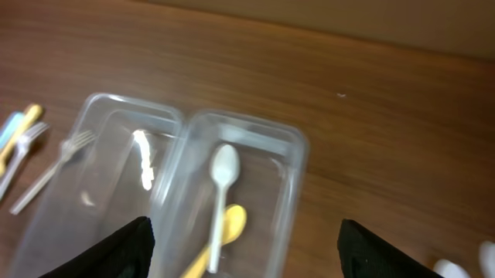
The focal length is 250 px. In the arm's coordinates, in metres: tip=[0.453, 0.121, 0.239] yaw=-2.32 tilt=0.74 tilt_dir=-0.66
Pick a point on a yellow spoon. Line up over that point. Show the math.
Yellow spoon: pixel (234, 215)
Where the gripper would land: (260, 220)
Error right in the picture ~ -0.032 m
Error up in the picture ~ 0.007 m
Picture right, in the arm's axes = (cos(yaw), sin(yaw)) = (cos(-2.32), sin(-2.32)) = (-0.681, -0.732)
Picture up, in the arm's axes = (-sin(yaw), cos(yaw)) = (0.732, -0.681)
Move = error right * picture right + error up * picture up = -0.032 * (-0.681, -0.732) + 0.007 * (0.732, -0.681) = (0.027, 0.019) m
Target = tip + move = (0.453, 0.121) + (0.027, 0.019) = (0.480, 0.140) m
Length of the move = sqrt(0.027**2 + 0.019**2) = 0.033 m
Lined up before the move (within 0.02 m)? 0.033 >= 0.02, so no
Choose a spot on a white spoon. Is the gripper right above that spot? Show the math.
White spoon: pixel (224, 167)
Where the gripper would land: (260, 220)
Error right in the picture ~ -0.048 m
Error up in the picture ~ 0.070 m
Picture right, in the arm's axes = (cos(yaw), sin(yaw)) = (cos(-2.32), sin(-2.32)) = (-0.681, -0.732)
Picture up, in the arm's axes = (-sin(yaw), cos(yaw)) = (0.732, -0.681)
Move = error right * picture right + error up * picture up = -0.048 * (-0.681, -0.732) + 0.070 * (0.732, -0.681) = (0.084, -0.013) m
Target = tip + move = (0.453, 0.121) + (0.084, -0.013) = (0.537, 0.108) m
Length of the move = sqrt(0.084**2 + (-0.013)**2) = 0.085 m
Lined up (within 0.02 m)? 0.085 >= 0.02, so no
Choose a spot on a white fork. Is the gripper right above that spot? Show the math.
White fork: pixel (71, 146)
Where the gripper would land: (260, 220)
Error right in the picture ~ -0.300 m
Error up in the picture ~ 0.108 m
Picture right, in the arm's axes = (cos(yaw), sin(yaw)) = (cos(-2.32), sin(-2.32)) = (-0.681, -0.732)
Picture up, in the arm's axes = (-sin(yaw), cos(yaw)) = (0.732, -0.681)
Move = error right * picture right + error up * picture up = -0.300 * (-0.681, -0.732) + 0.108 * (0.732, -0.681) = (0.283, 0.146) m
Target = tip + move = (0.453, 0.121) + (0.283, 0.146) = (0.736, 0.267) m
Length of the move = sqrt(0.283**2 + 0.146**2) = 0.318 m
Lined up (within 0.02 m)? 0.318 >= 0.02, so no
